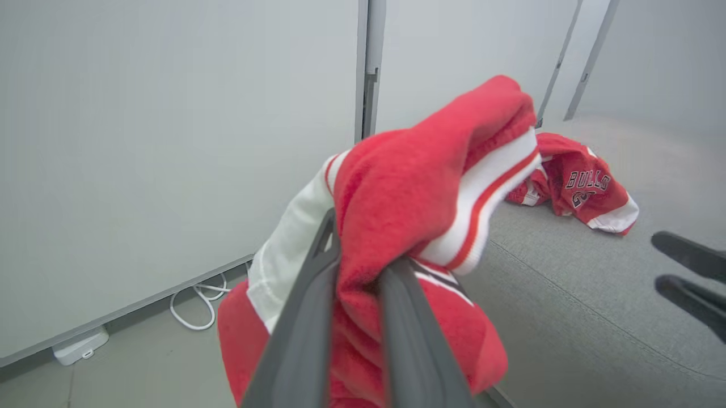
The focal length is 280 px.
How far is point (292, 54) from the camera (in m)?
0.546
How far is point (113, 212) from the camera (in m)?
0.478
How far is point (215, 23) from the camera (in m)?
0.446
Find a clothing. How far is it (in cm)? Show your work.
Location: (570, 180)
Edges: (569, 214), (591, 149)
Span in the image = sqrt((591 - 569)^2 + (214 - 149)^2) = 69 px
Real span: about 9.7 cm
Depth = focal length * real span / span in the image = 280 * 9.7 / 69 = 39.4 cm
